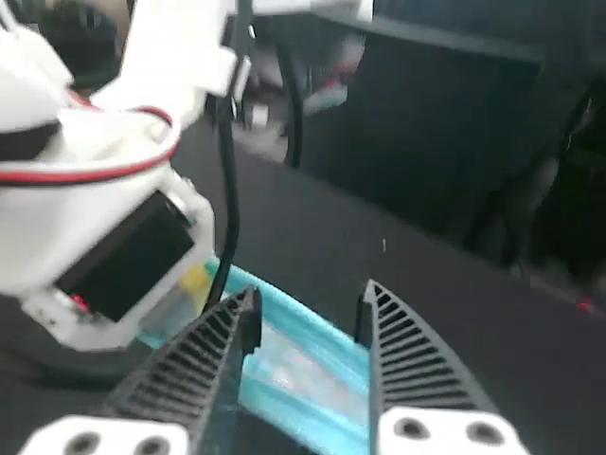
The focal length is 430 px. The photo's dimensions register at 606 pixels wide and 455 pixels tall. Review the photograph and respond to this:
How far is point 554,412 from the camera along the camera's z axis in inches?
12.61

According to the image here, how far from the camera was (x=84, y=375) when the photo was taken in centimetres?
31.1

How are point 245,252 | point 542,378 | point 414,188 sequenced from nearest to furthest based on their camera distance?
point 542,378 < point 245,252 < point 414,188

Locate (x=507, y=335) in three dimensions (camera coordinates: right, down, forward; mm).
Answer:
(181, 97, 372)

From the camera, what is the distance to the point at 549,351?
363mm

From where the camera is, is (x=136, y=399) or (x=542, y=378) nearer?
(x=136, y=399)

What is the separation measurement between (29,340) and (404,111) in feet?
1.694

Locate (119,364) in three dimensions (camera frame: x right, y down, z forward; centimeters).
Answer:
(-13.1, 10.5, 32.0)

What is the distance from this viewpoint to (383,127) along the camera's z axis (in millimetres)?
643

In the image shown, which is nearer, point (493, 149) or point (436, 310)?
point (436, 310)

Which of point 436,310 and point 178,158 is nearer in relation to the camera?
point 436,310

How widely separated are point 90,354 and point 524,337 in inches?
13.88

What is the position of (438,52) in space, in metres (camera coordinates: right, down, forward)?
(0.177, -0.211, 0.539)

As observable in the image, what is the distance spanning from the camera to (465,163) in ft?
2.024

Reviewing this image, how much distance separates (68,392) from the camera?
0.987ft

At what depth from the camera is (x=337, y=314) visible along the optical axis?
0.372 metres

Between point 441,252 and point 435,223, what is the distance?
27.2cm

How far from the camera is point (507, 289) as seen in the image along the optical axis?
1.356 ft

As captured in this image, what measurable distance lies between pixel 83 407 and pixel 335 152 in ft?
1.721

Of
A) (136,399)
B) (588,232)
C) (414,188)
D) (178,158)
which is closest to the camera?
(136,399)

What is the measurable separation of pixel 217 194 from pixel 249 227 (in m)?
0.062

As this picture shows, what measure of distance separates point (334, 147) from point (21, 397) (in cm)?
54.1

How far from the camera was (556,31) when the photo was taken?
21.99 inches
